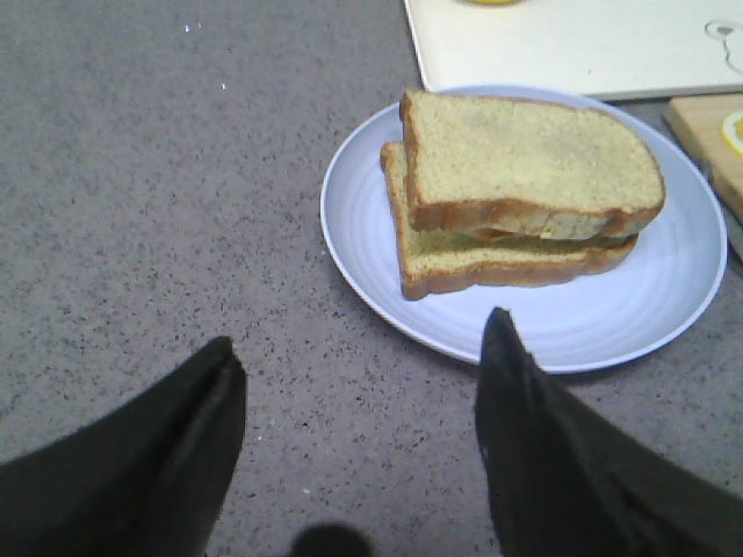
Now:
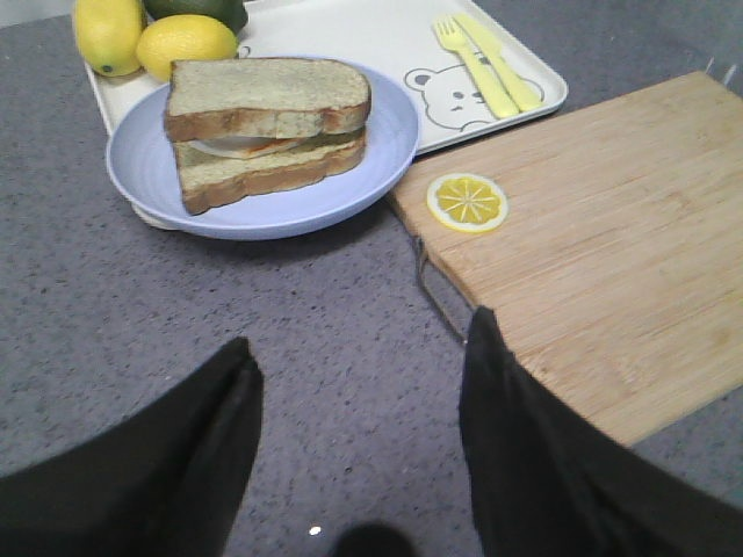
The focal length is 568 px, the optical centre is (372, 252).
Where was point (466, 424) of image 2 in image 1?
on the gripper
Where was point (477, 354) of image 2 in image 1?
on the gripper
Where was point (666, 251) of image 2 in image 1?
out of view
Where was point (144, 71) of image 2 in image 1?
out of view
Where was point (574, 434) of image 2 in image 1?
on the gripper
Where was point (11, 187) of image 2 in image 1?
[319, 50]
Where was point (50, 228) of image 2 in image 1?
[347, 86]
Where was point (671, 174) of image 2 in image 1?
out of view
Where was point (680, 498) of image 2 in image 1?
on the gripper
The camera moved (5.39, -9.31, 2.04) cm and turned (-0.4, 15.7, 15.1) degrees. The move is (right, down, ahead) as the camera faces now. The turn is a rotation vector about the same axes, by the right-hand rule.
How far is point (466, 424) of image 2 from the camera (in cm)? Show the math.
Match in image 1: it moves with the camera, so can't triangulate
Depth by eye ≈ 12.0 cm
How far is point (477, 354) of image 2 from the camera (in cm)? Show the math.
Match in image 1: it moves with the camera, so can't triangulate
Depth by eye ≈ 11.7 cm
